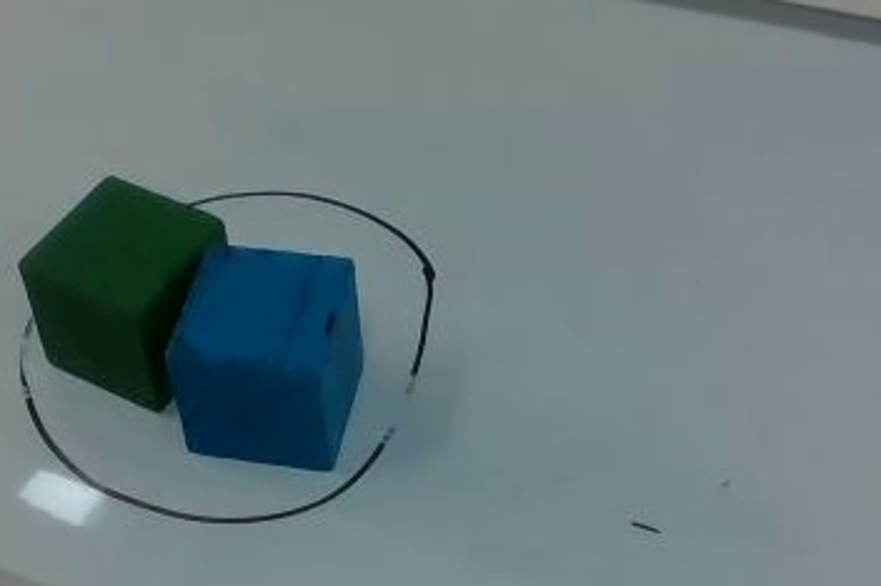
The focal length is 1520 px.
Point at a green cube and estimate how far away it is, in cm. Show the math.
Position in the image: (108, 276)
Endpoints: (77, 375), (148, 190)
Size in pixels = sqrt((148 - 77)^2 + (375 - 190)^2) = 198 px
Actual size ≈ 6.6 cm
Depth = focal length * actual size / size in pixels = 1520 * 6.6 / 198 = 50.7 cm
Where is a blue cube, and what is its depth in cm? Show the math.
Position in the image: (264, 356)
Endpoints: (252, 459), (279, 250)
Size in pixels = sqrt((279 - 252)^2 + (459 - 250)^2) = 211 px
Actual size ≈ 6.7 cm
Depth = focal length * actual size / size in pixels = 1520 * 6.7 / 211 = 48.3 cm
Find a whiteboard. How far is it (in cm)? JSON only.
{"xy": [682, 544], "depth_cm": 46.3}
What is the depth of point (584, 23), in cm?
64.1
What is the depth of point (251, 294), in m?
0.47
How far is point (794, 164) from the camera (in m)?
0.57
